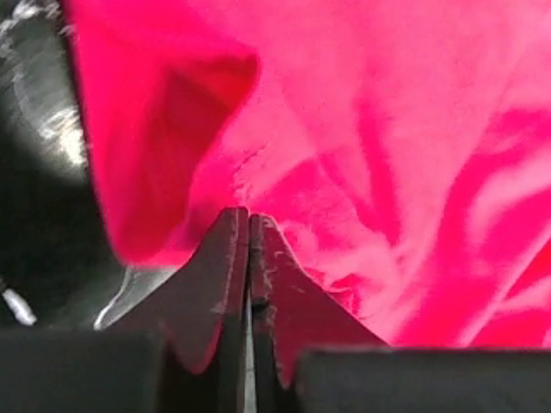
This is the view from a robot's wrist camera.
What's the camera depth reading for point column 548, row 73, in cm? Answer: 21.7 cm.
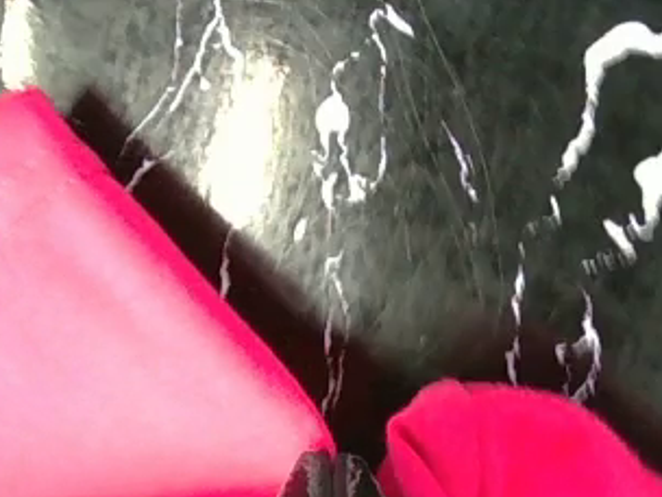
What's the camera depth reading for point column 94, row 467, in cm? Answer: 17.3 cm.
